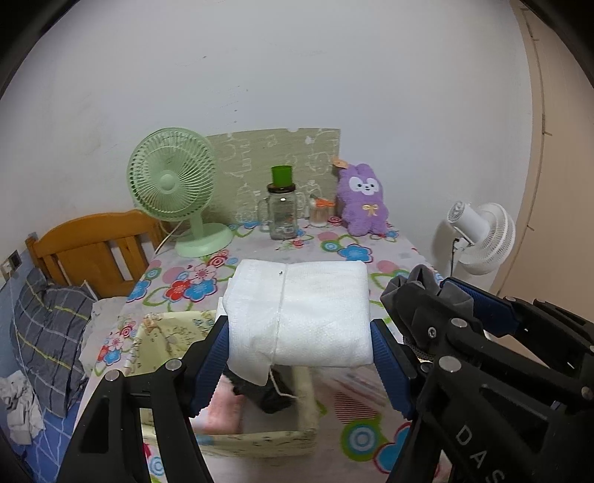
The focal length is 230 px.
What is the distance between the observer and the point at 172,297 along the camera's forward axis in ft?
1.366

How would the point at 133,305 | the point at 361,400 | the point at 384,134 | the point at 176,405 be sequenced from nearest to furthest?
the point at 176,405 < the point at 361,400 < the point at 133,305 < the point at 384,134

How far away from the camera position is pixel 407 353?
7.9 cm

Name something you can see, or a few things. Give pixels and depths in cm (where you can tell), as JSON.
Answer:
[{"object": "purple plush", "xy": [362, 206], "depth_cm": 59.2}, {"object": "desk", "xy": [260, 256]}]

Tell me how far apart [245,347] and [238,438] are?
0.326ft

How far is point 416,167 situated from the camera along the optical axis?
2.220 ft

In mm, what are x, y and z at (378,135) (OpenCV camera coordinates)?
(247, -390, 609)

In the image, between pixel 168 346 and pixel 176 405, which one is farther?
pixel 168 346

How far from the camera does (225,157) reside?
23.44 inches

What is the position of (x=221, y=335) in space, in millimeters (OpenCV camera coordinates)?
(-36, 35, 98)

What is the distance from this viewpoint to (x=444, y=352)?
0.062 m

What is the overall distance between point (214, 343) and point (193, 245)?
1.744 feet

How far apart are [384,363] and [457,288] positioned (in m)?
0.058

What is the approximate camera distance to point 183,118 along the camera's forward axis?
1.661ft

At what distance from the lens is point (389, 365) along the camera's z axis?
0.079 m

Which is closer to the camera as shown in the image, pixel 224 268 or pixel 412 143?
pixel 224 268

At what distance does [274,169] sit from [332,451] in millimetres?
555

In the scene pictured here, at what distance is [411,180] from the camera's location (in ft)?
2.298
